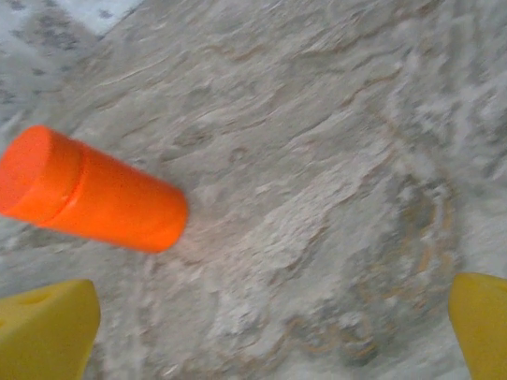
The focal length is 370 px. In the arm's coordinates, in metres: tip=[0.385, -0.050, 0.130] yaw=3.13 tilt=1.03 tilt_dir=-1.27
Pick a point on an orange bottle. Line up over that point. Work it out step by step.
Orange bottle: at (53, 182)
Spot straight below the gripper: (378, 324)
Error right in the picture ≈ -0.128 m
Error up in the picture ≈ 0.065 m
Picture right, in the arm's axes = (cos(yaw), sin(yaw)) = (cos(3.13), sin(3.13)) = (-1.000, 0.012)
Picture up, in the arm's axes = (-sin(yaw), cos(yaw)) = (-0.012, -1.000)
Move = error right × picture right + error up × picture up = -0.128 × (-1.000, 0.012) + 0.065 × (-0.012, -1.000) = (0.127, -0.067) m
New position = tip + move = (0.385, -0.050) + (0.127, -0.067) = (0.512, -0.117) m
Length of the move = √(0.127² + (-0.067)²) = 0.144 m
Lined up to begin with (within 0.02 m)? 0.144 ≥ 0.02, so no
